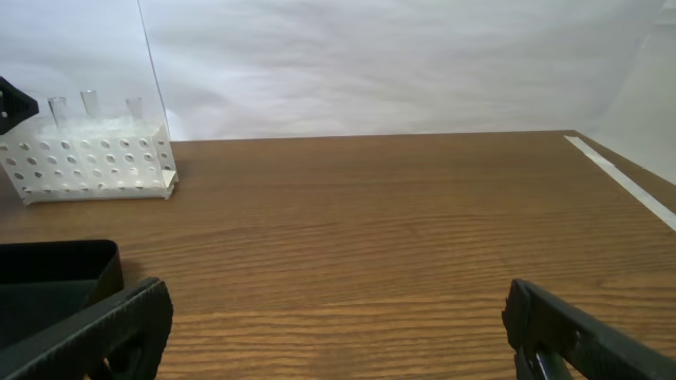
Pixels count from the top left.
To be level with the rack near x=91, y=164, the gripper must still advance 27.8 cm.
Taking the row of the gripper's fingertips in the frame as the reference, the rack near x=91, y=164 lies above it.
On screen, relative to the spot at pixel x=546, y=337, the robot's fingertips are higher.
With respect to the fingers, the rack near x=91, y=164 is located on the left.
